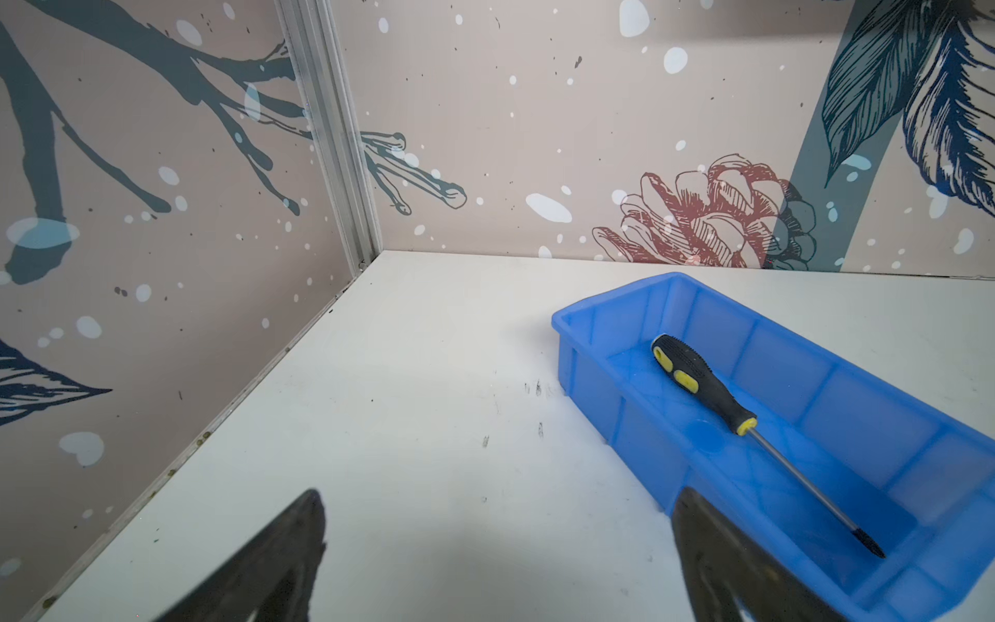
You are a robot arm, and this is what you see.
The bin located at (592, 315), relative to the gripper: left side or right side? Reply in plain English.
The answer is right.
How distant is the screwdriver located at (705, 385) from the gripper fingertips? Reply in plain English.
About 21.1 centimeters straight-line.
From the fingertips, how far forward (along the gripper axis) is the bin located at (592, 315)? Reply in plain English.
Something like 17.2 centimeters.
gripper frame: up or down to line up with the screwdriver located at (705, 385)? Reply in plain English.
It's down.
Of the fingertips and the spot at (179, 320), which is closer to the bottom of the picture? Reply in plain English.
The fingertips are nearer the bottom of the picture than the spot at (179, 320).
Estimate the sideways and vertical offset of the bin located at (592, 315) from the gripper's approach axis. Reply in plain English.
Move 7.4 centimeters right and 3.9 centimeters down.
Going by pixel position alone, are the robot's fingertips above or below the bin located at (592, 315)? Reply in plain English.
In the photo, the robot's fingertips are below the bin located at (592, 315).
